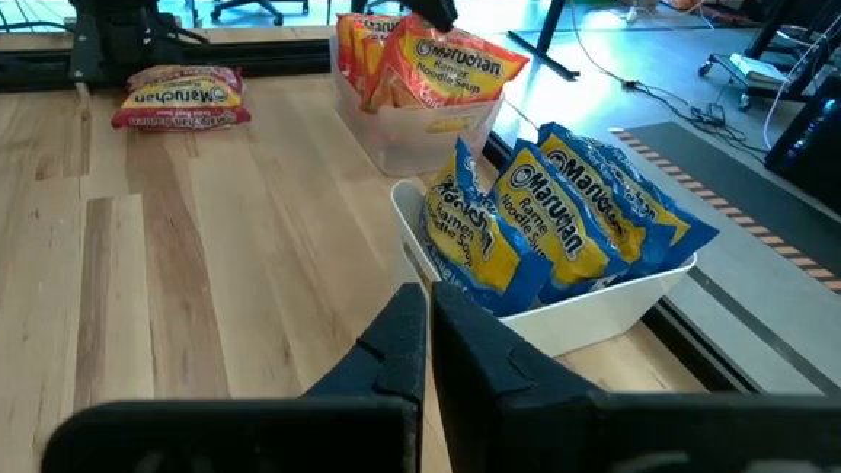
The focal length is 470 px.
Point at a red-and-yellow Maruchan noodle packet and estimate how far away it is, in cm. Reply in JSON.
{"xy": [184, 98], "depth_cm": 49.9}
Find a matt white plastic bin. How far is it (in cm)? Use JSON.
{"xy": [582, 320], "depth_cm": 31.5}
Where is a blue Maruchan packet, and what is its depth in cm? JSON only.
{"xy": [485, 261], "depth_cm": 28.2}
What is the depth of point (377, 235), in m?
0.428
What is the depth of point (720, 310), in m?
1.580
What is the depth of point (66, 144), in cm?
47.3
